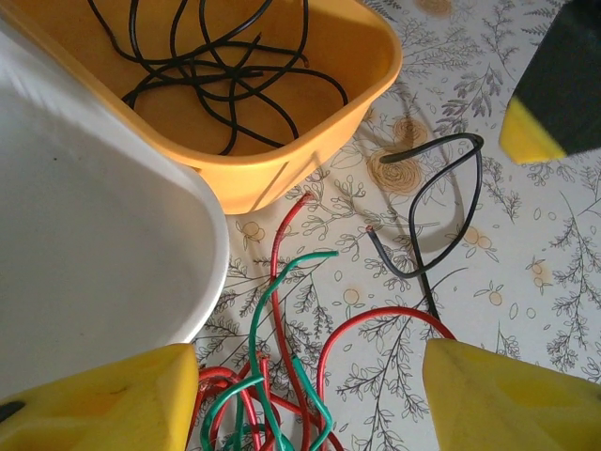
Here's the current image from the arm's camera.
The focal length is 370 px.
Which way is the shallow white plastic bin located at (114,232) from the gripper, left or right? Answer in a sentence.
Relative to the gripper, the shallow white plastic bin located at (114,232) is on the left.
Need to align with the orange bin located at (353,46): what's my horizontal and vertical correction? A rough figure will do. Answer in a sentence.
Getting the TCP in line with the orange bin located at (353,46) takes 3 cm to the right and 7 cm up.
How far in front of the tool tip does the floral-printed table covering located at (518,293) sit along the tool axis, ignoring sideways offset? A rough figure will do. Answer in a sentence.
The forward distance from the fingertips along the approach axis to the floral-printed table covering located at (518,293) is 11 cm.
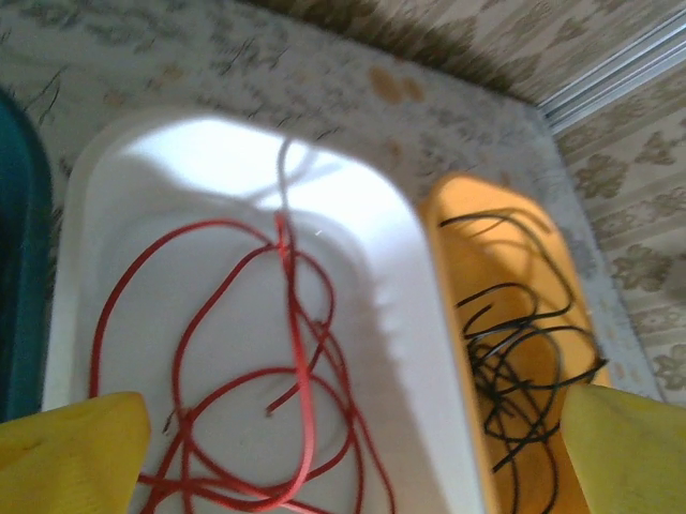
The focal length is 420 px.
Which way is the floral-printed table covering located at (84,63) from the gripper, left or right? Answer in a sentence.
Relative to the gripper, the floral-printed table covering located at (84,63) is on the left.
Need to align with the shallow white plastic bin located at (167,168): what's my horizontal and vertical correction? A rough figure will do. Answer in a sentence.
Getting the TCP in line with the shallow white plastic bin located at (167,168) takes 8 cm to the left and 3 cm up.
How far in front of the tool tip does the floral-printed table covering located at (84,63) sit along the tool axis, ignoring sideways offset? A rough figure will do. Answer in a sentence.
The forward distance from the fingertips along the approach axis to the floral-printed table covering located at (84,63) is 16 cm.
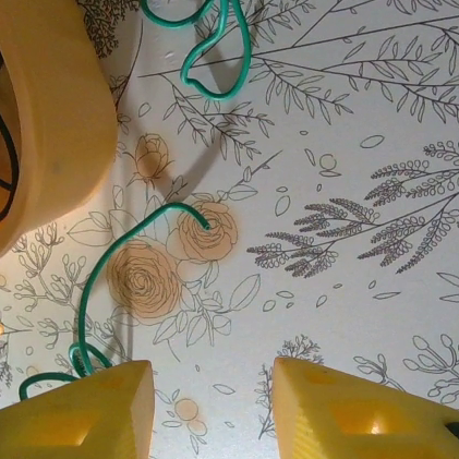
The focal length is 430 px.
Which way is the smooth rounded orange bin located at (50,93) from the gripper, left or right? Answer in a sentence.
Relative to the gripper, the smooth rounded orange bin located at (50,93) is on the left.
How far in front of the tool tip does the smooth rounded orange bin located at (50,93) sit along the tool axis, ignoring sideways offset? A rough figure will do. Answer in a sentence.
The forward distance from the fingertips along the approach axis to the smooth rounded orange bin located at (50,93) is 7 cm.
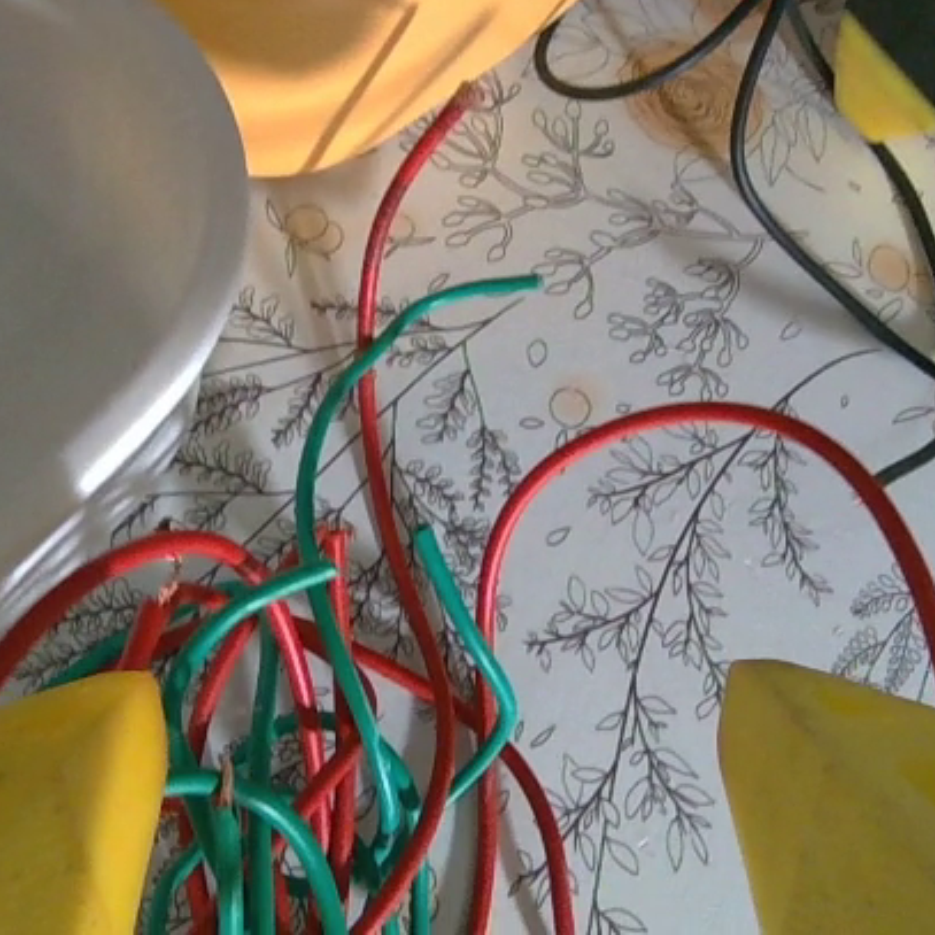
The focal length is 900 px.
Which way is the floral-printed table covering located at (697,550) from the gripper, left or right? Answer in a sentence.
Relative to the gripper, the floral-printed table covering located at (697,550) is on the right.
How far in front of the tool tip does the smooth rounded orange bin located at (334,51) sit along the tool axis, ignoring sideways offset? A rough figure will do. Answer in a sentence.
The forward distance from the fingertips along the approach axis to the smooth rounded orange bin located at (334,51) is 9 cm.
